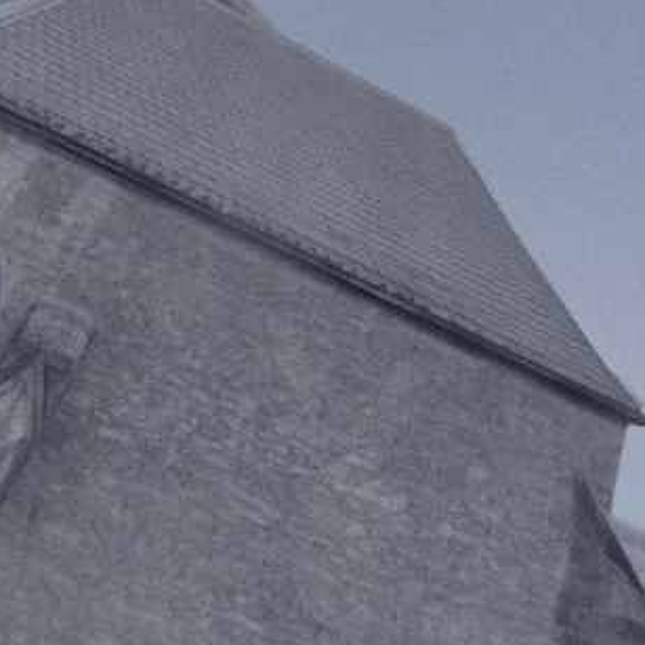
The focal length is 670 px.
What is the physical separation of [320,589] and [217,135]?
567 centimetres

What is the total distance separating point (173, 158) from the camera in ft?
26.6

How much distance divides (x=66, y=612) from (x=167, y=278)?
3.41 m

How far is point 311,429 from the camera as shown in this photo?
812cm

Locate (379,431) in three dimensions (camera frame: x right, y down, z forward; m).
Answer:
(0.67, 1.22, 8.37)

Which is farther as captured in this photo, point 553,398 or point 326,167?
point 326,167

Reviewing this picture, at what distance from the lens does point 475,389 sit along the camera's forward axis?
28.9ft

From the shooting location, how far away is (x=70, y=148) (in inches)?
289

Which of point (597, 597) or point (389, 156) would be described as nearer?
point (597, 597)

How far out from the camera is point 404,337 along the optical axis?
28.1 ft

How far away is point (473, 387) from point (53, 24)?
7.52m

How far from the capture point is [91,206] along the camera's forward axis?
7.52m

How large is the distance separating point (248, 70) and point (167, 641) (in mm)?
7899

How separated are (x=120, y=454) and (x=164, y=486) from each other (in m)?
0.58

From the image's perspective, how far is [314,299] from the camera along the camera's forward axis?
8250 mm

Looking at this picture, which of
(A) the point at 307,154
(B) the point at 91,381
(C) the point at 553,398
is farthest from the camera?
(A) the point at 307,154

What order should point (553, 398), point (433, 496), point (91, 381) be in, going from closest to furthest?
1. point (91, 381)
2. point (433, 496)
3. point (553, 398)

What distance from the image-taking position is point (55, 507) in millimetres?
7219

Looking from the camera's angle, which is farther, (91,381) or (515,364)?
(515,364)

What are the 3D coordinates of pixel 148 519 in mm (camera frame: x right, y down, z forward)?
(-1818, 1973, 7490)

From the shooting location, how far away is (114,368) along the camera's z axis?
7.48 m

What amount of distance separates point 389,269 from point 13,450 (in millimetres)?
4758

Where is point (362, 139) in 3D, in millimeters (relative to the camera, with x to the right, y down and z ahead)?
(672, -3077, 10850)
